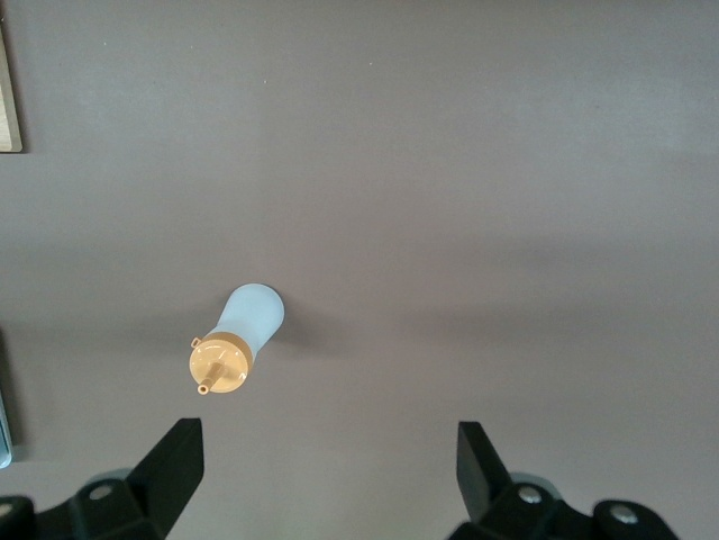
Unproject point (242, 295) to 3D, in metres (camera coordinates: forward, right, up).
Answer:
(0.507, -0.140, -0.027)

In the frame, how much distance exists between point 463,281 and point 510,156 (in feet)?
0.516

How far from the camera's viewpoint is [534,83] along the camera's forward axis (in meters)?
0.485

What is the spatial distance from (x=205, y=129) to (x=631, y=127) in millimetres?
491

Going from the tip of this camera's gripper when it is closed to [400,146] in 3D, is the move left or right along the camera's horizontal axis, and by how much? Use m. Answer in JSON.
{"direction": "right", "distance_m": 0.055}

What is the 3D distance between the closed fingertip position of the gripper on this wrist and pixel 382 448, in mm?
470

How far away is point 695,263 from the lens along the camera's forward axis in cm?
54.0

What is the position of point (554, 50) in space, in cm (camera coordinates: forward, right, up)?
(47.7, 21.3, 24.6)

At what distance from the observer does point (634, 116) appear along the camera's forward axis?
0.496m

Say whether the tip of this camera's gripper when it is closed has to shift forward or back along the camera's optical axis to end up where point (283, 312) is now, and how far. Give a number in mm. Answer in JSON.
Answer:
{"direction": "forward", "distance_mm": 376}

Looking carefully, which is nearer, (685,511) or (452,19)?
(452,19)

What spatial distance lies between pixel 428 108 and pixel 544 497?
456 millimetres

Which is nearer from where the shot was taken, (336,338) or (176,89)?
(176,89)

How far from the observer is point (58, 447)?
58.5 centimetres

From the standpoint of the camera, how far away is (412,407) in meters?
0.581

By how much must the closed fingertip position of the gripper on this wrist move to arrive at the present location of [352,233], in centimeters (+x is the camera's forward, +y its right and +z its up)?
(35.9, -0.1, 10.6)

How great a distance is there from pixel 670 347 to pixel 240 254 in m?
0.567

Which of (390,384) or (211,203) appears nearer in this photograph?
(211,203)

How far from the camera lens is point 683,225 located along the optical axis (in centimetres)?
52.8

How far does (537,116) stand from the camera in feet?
1.621

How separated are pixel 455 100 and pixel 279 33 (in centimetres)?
20.7

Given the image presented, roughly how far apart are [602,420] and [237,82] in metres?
0.634

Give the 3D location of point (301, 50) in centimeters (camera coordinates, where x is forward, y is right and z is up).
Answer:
(47.3, -6.6, 24.2)

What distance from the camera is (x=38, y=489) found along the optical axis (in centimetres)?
60.0

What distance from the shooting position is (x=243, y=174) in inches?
19.82

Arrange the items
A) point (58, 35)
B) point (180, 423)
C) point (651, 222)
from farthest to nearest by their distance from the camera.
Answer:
point (651, 222), point (58, 35), point (180, 423)

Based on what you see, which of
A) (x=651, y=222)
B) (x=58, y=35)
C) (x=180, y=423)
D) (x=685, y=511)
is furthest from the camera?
(x=685, y=511)
